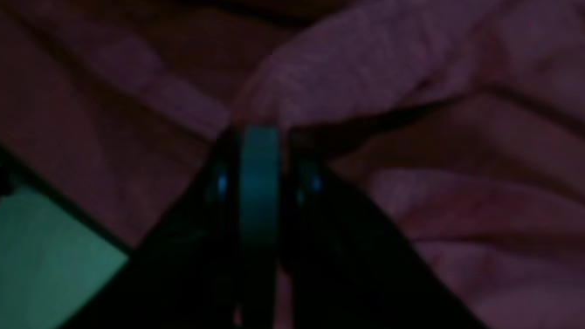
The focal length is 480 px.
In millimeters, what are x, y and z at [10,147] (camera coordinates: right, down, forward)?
(-139, -8, 230)

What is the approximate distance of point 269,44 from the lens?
191mm

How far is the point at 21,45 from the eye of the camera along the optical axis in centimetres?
22.2

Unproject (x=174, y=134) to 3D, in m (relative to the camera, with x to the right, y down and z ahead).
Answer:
(-0.050, -0.012, 0.202)

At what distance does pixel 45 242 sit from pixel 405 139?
122.5cm

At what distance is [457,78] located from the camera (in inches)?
6.39

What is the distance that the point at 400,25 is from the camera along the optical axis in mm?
157

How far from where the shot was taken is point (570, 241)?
0.17m

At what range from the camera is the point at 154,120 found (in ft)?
0.67

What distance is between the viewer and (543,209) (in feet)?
0.55

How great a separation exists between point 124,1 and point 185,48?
0.115 feet

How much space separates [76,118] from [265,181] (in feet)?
0.52

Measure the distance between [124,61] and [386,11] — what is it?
113 millimetres

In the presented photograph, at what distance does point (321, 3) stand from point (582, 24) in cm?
8.6

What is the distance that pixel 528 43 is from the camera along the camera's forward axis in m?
0.16

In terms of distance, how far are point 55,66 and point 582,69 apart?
209 mm

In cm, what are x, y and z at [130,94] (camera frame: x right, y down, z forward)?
(-7.0, -3.0, 20.6)

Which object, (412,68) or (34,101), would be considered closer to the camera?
(412,68)

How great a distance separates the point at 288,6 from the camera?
0.612 ft

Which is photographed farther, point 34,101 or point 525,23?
point 34,101
